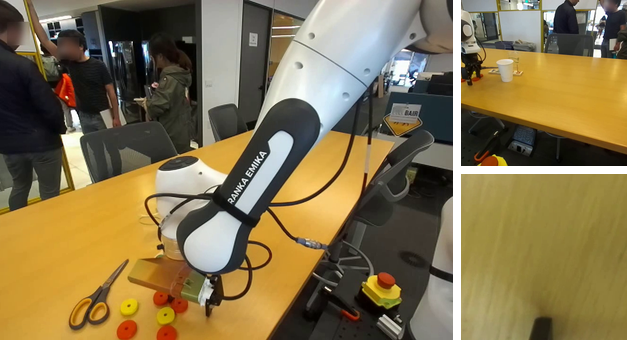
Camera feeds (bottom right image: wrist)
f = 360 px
How far does point (600, 233) sit from point (466, 190)? (in centimeters)
Answer: 6 centimeters
Quick one: depth of point (513, 187)? (in centimeters)
Answer: 15 centimeters
what is distance of point (550, 246) to the camera
(in centimeters)
Answer: 15 centimeters
If I'm looking through this camera, how far away is point (524, 178)? (in centimeters)
Answer: 14 centimeters
